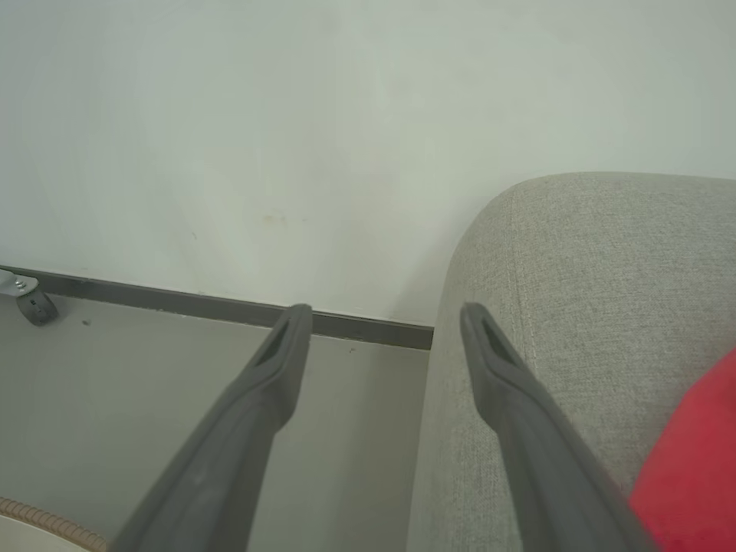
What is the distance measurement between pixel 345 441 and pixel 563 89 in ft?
1.451

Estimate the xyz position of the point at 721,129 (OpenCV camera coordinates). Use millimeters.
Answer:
(302, -128, 295)

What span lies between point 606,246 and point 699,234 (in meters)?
0.051

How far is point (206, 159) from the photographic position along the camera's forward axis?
1.515 feet

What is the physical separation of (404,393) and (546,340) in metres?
0.376

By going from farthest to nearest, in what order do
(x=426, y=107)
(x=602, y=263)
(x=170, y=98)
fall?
(x=170, y=98) → (x=426, y=107) → (x=602, y=263)

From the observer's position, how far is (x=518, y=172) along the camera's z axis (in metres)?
0.370

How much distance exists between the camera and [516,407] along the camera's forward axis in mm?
72

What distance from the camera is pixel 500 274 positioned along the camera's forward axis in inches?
8.71

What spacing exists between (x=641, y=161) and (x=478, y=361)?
356 millimetres

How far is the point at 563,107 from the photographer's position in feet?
1.063

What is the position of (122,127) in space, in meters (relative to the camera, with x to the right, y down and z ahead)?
(-0.283, -0.171, 0.465)

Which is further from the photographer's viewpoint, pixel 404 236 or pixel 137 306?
pixel 137 306

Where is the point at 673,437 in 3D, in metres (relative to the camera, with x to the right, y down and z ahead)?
(0.092, 0.049, 0.100)

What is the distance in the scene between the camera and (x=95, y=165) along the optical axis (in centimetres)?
51.0

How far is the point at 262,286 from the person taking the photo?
22.52 inches

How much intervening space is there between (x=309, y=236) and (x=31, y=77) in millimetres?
358

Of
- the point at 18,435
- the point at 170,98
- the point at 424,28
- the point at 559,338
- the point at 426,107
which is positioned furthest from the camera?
the point at 18,435

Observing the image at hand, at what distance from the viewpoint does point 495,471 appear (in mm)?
136

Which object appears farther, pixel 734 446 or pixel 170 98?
pixel 170 98

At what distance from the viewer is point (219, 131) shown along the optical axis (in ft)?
1.424

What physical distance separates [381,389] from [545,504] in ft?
1.574

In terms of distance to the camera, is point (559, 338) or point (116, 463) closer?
point (559, 338)
